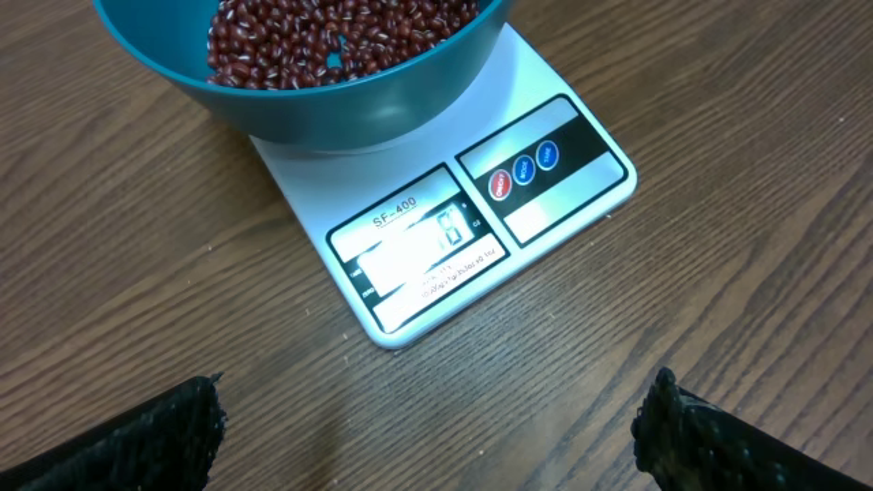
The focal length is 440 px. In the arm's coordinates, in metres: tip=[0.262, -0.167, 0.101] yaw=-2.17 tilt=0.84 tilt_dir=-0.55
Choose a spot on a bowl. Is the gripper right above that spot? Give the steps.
Bowl: at (349, 115)
Where the gripper would land: (447, 415)
Gap right in the image ≈ -0.030 m
Gap up in the image ≈ 0.094 m
Image right, in the arm's axes = (cos(yaw), sin(yaw)) = (cos(-2.17), sin(-2.17)) = (-0.564, -0.826)
Image up, in the arm's axes = (-sin(yaw), cos(yaw)) = (0.826, -0.564)
Move = gap right × image right + gap up × image up = -0.030 × (-0.564, -0.826) + 0.094 × (0.826, -0.564) = (0.095, -0.028) m
Target = tip + move = (0.262, -0.167) + (0.095, -0.028) = (0.357, -0.195) m
Distance to move = √(0.095² + (-0.028)²) = 0.099 m
Lined up (within 0.02 m)? 0.099 ≥ 0.02, so no
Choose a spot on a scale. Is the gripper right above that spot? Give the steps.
Scale: at (431, 210)
Where the gripper would land: (447, 415)
Gap right in the image ≈ -0.006 m
Gap up in the image ≈ 0.090 m
Image right, in the arm's axes = (cos(yaw), sin(yaw)) = (cos(-2.17), sin(-2.17)) = (-0.564, -0.826)
Image up, in the arm's axes = (-sin(yaw), cos(yaw)) = (0.826, -0.564)
Move = gap right × image right + gap up × image up = -0.006 × (-0.564, -0.826) + 0.090 × (0.826, -0.564) = (0.078, -0.046) m
Target = tip + move = (0.262, -0.167) + (0.078, -0.046) = (0.340, -0.213) m
Distance to move = √(0.078² + (-0.046)²) = 0.091 m
Lined up (within 0.02 m)? 0.091 ≥ 0.02, so no
